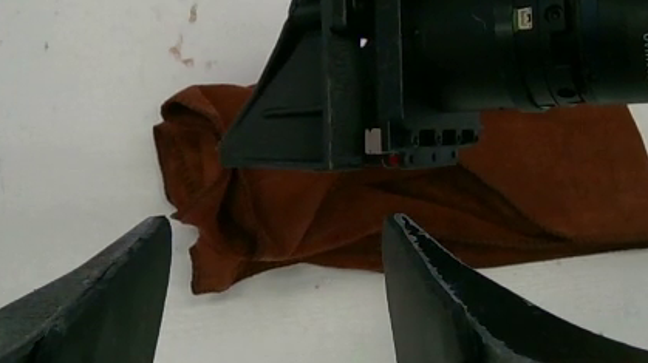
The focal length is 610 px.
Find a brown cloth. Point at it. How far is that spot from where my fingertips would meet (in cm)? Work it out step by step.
Where the fingertips would meet: pixel (278, 225), depth ≈ 14.8 cm
Brown cloth: pixel (557, 183), depth ≈ 40.4 cm
Forward = object depth - fingertip depth = 40.4 - 14.8 = 25.6 cm
Right of the fingertips ≈ 17.4 cm
Down from the fingertips ≈ 1.4 cm
Total distance = sqrt(forward^2 + right^2 + down^2) = sqrt(25.6^2 + 17.4^2 + 1.4^2) = 31.0 cm
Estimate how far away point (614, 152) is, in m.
0.413
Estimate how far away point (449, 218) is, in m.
0.383
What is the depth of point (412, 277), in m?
0.111
